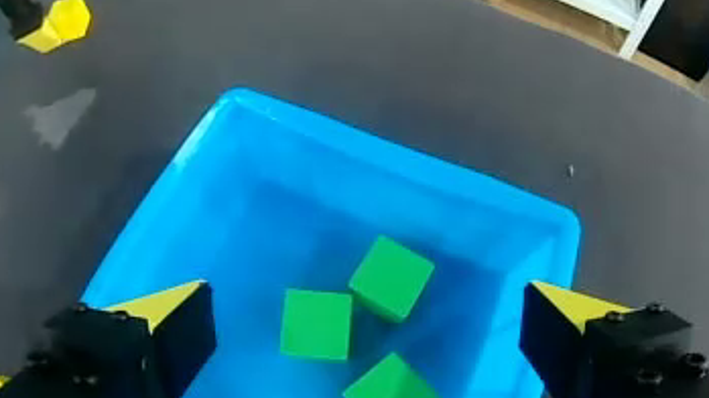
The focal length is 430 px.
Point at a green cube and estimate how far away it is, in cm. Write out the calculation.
Position in the image: (391, 279)
Edges: (362, 263), (418, 296)
Apparent size = √((418 − 362)² + (296 − 263)²) = 65 px
Physical size ≈ 2.9 cm
Distance = focal length × physical size ÷ apparent size = 430 × 2.9 ÷ 65 = 19.2 cm
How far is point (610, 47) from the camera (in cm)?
138.3
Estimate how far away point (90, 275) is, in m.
0.204
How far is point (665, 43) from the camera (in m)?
1.309
